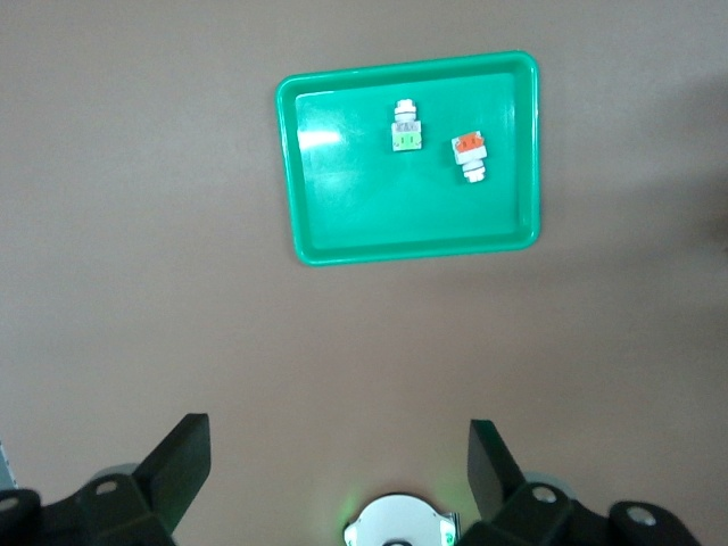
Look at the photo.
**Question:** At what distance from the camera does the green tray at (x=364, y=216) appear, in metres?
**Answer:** 0.626 metres

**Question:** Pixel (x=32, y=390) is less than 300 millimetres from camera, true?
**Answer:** No

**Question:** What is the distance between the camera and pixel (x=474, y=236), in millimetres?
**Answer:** 624 millimetres

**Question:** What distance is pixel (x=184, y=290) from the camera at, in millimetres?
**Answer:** 660 millimetres

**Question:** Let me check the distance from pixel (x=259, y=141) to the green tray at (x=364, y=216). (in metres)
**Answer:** 0.177 metres

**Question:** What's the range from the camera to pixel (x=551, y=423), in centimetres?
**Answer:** 69.1 centimetres

